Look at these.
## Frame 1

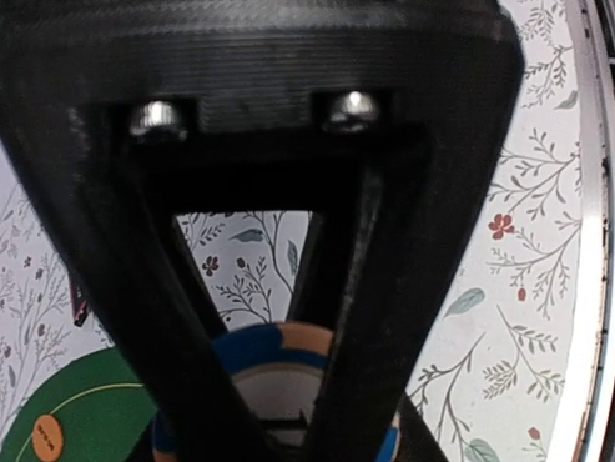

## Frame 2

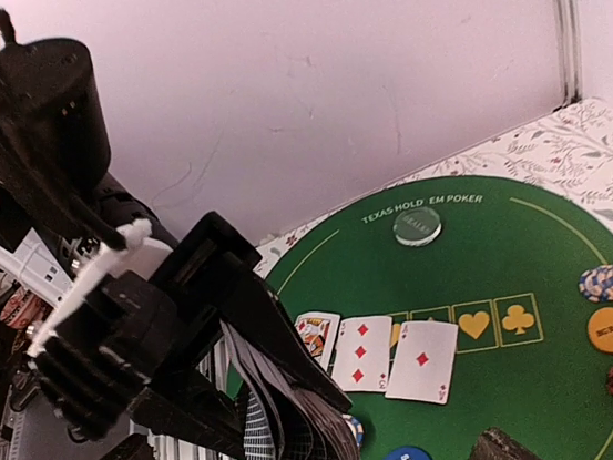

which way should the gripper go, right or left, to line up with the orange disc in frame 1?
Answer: left
